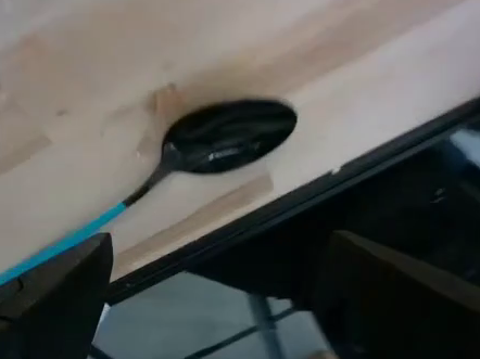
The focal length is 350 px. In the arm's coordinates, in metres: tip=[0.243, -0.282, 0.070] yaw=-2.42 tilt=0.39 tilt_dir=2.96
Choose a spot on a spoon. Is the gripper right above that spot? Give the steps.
Spoon: at (231, 131)
Spot straight below the gripper: (171, 129)
Offset right in the picture ≈ 0.029 m
Offset up in the picture ≈ -0.003 m
Picture right, in the arm's axes = (cos(yaw), sin(yaw)) = (cos(-2.42), sin(-2.42)) = (-0.751, -0.661)
Picture up, in the arm's axes = (-sin(yaw), cos(yaw)) = (0.661, -0.751)
Move = offset right × picture right + offset up × picture up = 0.029 × (-0.751, -0.661) + (-0.003) × (0.661, -0.751) = (-0.024, -0.017) m
New position = tip + move = (0.243, -0.282) + (-0.024, -0.017) = (0.219, -0.299) m
Distance to move = √((-0.024)² + (-0.017)²) = 0.029 m
Lined up (within 0.02 m)? 0.029 ≥ 0.02, so no
